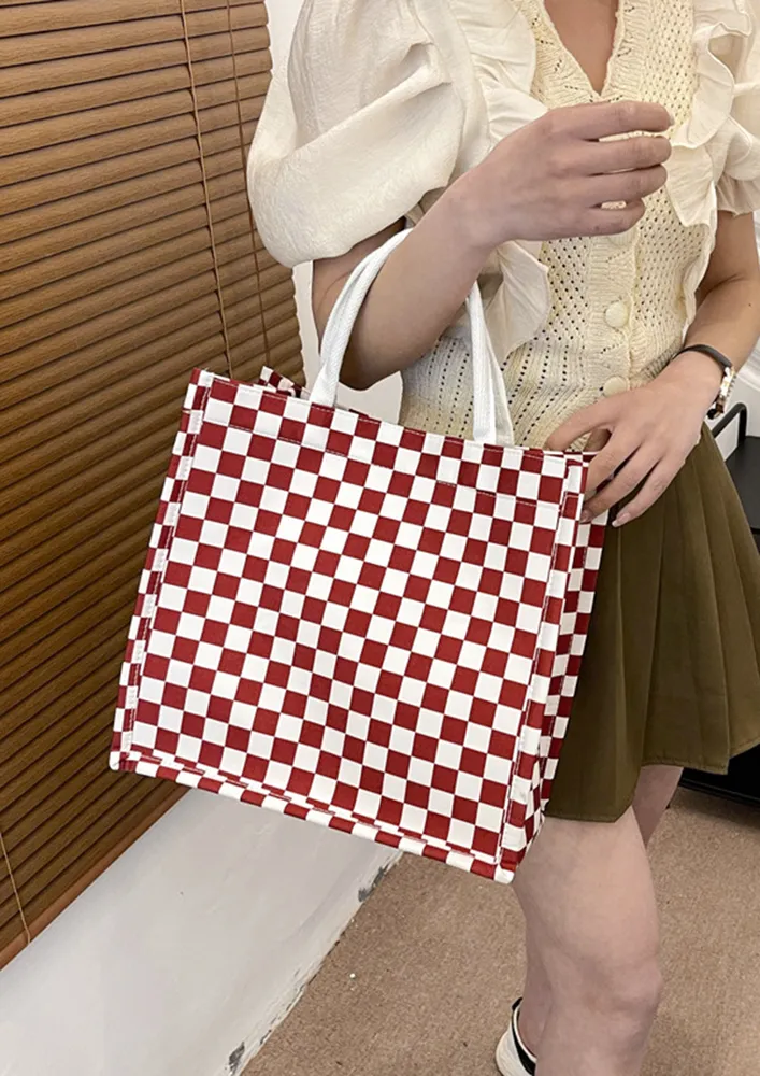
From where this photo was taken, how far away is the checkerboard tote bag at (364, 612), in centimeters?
roughly 113.6 cm
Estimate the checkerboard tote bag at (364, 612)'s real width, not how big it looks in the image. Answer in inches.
roughly 13.7 in
